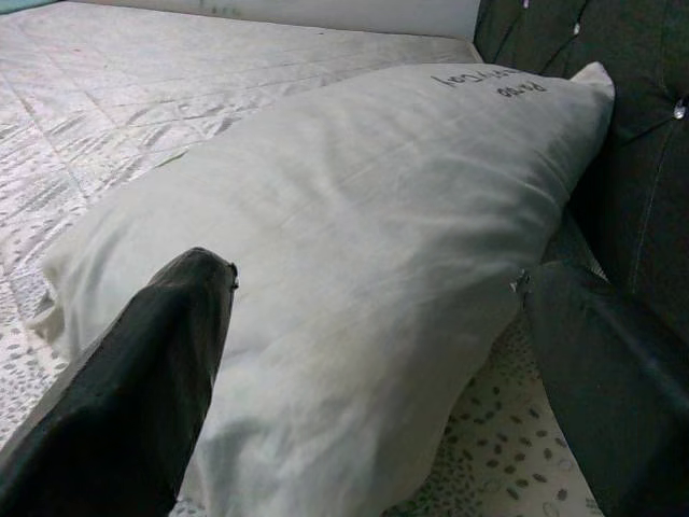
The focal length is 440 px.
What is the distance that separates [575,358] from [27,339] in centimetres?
42.1

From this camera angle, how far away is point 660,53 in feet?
1.392

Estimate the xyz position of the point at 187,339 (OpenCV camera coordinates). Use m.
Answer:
(-0.026, 0.014, 0.071)

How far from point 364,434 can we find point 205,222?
0.519ft

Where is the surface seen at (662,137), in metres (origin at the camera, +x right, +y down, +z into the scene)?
(0.298, -0.109, 0.410)

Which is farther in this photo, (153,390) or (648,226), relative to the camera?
(648,226)

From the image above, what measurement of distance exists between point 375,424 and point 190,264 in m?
0.129

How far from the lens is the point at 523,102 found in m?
0.422

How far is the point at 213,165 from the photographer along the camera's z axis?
0.311 m

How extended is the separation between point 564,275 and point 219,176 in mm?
254

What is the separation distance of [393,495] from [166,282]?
16.7 cm

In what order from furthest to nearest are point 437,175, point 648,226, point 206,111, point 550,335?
point 206,111
point 648,226
point 437,175
point 550,335

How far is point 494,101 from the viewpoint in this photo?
40.1 centimetres

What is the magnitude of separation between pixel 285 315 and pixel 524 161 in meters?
0.251

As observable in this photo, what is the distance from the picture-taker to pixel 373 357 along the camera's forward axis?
0.202 meters

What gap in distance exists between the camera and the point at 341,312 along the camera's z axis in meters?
0.213

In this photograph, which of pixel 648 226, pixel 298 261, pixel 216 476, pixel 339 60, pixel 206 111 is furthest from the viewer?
pixel 339 60

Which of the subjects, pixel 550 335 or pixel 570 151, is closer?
pixel 550 335

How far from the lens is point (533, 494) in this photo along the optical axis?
0.292 meters

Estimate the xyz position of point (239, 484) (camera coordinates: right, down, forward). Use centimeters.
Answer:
(-4.6, 10.0, 18.8)

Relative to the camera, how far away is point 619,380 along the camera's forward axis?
0.067 metres

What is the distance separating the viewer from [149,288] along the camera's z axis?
75 millimetres

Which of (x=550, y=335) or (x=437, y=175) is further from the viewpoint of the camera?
(x=437, y=175)
